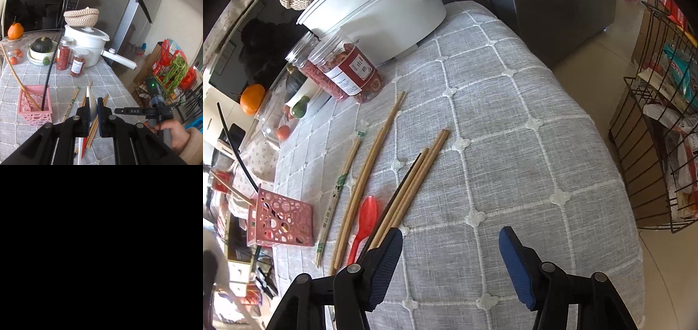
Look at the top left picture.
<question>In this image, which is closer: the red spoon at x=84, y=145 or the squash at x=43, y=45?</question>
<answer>red spoon</answer>
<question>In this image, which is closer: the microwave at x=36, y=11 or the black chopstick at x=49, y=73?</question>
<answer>black chopstick</answer>
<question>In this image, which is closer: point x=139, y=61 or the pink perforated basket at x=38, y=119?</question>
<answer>pink perforated basket at x=38, y=119</answer>
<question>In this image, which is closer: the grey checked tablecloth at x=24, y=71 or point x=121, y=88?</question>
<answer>grey checked tablecloth at x=24, y=71</answer>
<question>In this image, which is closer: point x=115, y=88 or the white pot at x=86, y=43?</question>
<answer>white pot at x=86, y=43</answer>
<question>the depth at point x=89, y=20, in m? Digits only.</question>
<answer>0.324</answer>
